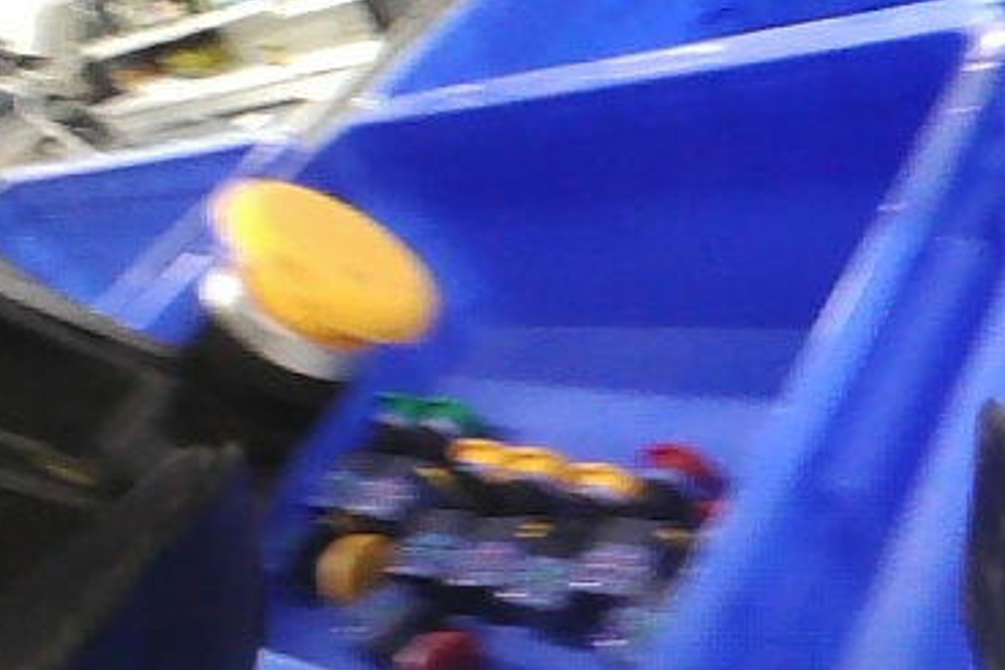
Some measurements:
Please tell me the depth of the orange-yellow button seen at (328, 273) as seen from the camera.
21.2 centimetres
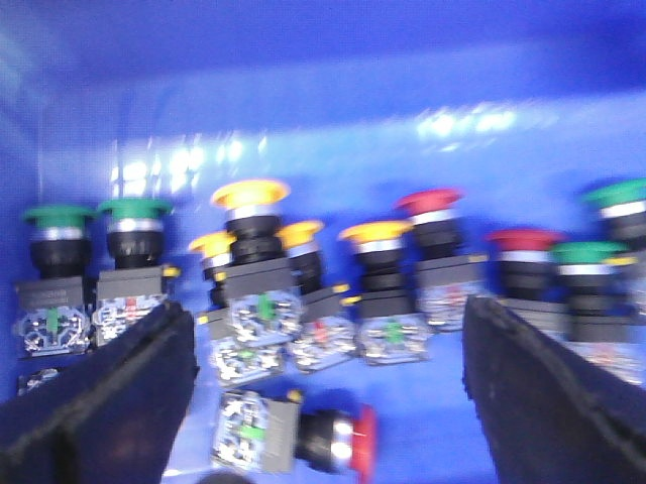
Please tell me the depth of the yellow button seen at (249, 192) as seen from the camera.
24.1 centimetres
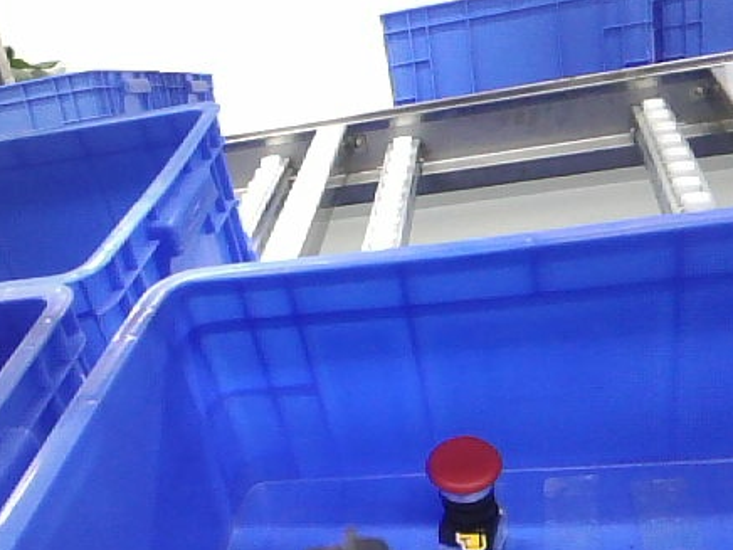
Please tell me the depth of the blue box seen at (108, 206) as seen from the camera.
82.1 centimetres
